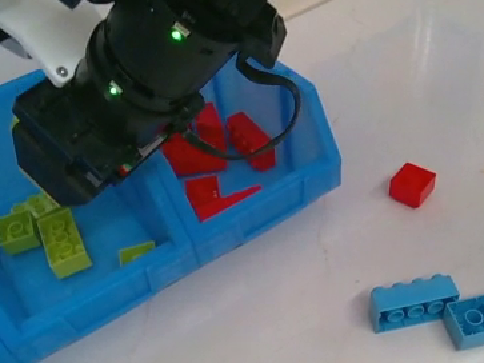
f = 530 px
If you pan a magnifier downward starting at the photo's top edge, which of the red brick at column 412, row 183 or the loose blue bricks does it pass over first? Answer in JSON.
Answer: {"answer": "the red brick"}
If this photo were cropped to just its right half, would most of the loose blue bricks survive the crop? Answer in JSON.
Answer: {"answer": "yes"}
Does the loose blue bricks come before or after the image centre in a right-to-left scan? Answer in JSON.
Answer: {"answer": "before"}
